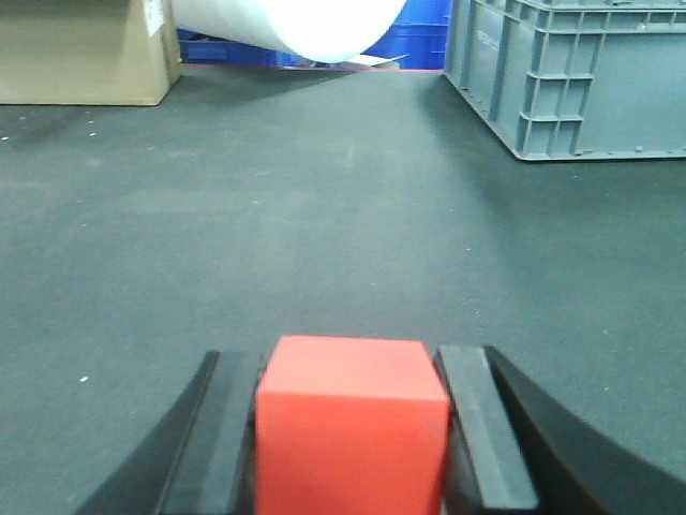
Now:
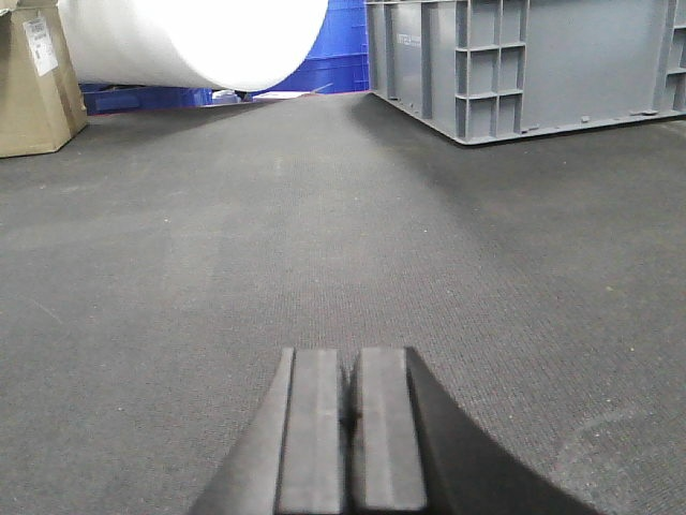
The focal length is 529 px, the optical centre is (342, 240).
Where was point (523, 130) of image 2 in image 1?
[578, 152]
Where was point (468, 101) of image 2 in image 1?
[531, 122]
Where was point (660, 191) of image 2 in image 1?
[682, 241]
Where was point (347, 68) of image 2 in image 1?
[425, 38]
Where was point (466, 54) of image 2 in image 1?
[536, 80]
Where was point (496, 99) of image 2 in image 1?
[557, 123]
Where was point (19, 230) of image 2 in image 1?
[137, 191]
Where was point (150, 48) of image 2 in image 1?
[247, 17]
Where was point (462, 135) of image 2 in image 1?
[520, 150]
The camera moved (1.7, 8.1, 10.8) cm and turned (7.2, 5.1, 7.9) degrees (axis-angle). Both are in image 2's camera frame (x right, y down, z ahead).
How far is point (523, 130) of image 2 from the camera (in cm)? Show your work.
Same point in image 1: (578, 152)
Lens distortion: small
Corrected for the turn = (578, 152) rotated by (-7.2, -5.1, -7.9) degrees = (511, 194)
Disparity in y = 194 - 130 = 64 px
Pixels from centre = 194 - 240 = -46 px
Depth = (focal length * move down - pixels from centre * move ahead) / disparity = (529 * 8.1 - (-46) * 10.8) / 64 = (4284.9 - (-496.8)) / 64 = 4781.7 / 64 = 74.7 cm
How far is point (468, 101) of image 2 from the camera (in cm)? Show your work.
Same point in image 1: (531, 122)
Lens distortion: small
Corrected for the turn = (531, 122) rotated by (-7.2, -5.1, -7.9) degrees = (463, 172)
Disparity in y = 172 - 101 = 71 px
Pixels from centre = 172 - 240 = -68 px
Depth = (focal length * move down - pixels from centre * move ahead) / disparity = (529 * 8.1 - (-68) * 10.8) / 71 = (4284.9 - (-734.4)) / 71 = 5019.3 / 71 = 70.7 cm
